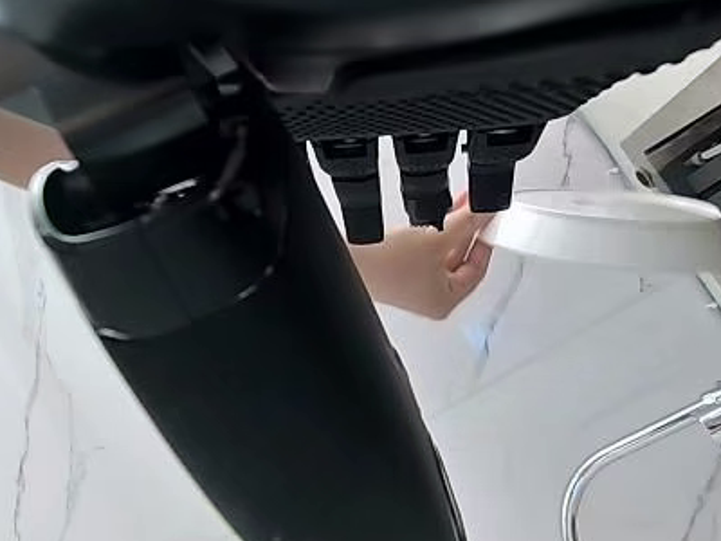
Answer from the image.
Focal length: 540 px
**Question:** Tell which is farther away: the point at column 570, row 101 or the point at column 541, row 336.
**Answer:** point at column 541, row 336

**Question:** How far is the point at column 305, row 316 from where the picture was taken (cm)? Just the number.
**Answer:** 6.3

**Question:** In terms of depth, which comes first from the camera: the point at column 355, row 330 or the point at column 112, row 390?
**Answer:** point at column 355, row 330

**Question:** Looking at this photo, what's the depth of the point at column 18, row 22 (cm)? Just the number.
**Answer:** 4.9

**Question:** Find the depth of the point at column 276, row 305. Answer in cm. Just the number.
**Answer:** 6.1

